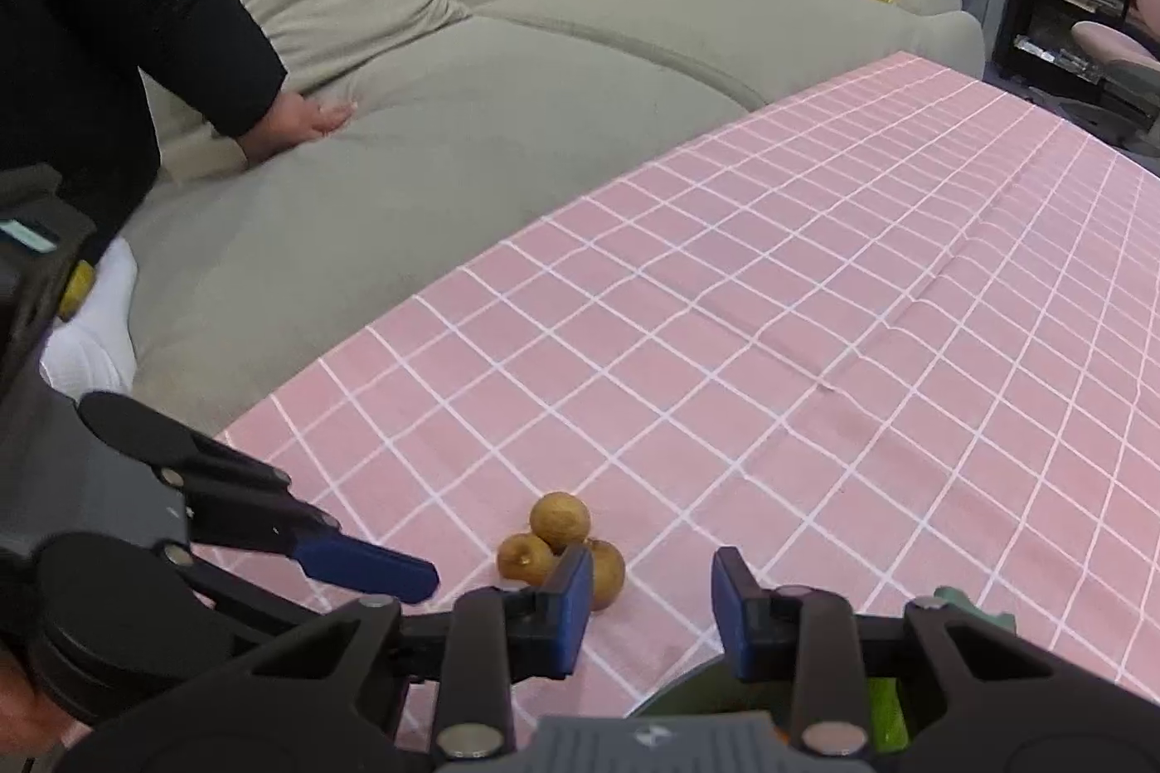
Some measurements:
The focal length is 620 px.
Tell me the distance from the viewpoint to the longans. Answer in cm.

It's 25.9 centimeters away.

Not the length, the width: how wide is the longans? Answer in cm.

Probably around 2.6 centimeters.

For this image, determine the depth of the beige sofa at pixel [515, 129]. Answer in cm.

Somewhere near 53.6 centimeters.

